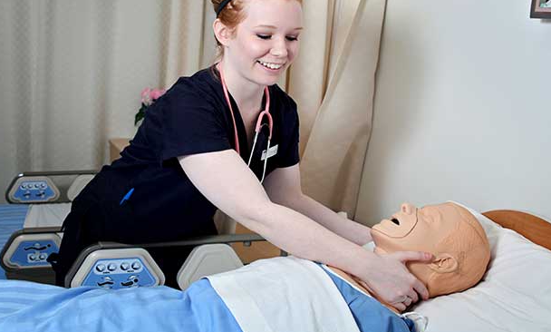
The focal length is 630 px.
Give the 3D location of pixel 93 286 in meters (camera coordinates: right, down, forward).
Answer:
(-0.44, 0.29, 1.51)

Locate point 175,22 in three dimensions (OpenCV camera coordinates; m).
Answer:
(-0.50, -0.72, 3.08)

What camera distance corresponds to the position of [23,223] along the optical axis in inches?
94.4

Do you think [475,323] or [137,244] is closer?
[475,323]

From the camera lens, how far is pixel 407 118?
205 centimetres

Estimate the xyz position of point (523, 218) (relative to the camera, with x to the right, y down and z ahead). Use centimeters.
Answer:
(60, 12, 157)

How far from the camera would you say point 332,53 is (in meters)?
2.14

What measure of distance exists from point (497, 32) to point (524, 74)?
0.50 feet

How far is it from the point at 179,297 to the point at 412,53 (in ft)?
3.84

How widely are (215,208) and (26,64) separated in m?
1.85

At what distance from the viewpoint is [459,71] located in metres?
1.84

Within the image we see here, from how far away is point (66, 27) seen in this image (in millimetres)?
3014

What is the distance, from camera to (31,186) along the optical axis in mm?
2454

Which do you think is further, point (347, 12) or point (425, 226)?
point (347, 12)

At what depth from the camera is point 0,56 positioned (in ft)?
9.65

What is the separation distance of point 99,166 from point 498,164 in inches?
84.1

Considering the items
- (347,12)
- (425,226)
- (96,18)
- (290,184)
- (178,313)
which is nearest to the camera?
(178,313)

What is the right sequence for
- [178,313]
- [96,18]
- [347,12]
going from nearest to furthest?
[178,313] < [347,12] < [96,18]

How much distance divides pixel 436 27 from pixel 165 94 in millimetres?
899

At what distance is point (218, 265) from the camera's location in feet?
5.19

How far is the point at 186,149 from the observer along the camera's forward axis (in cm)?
134

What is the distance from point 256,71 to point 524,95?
2.31 ft
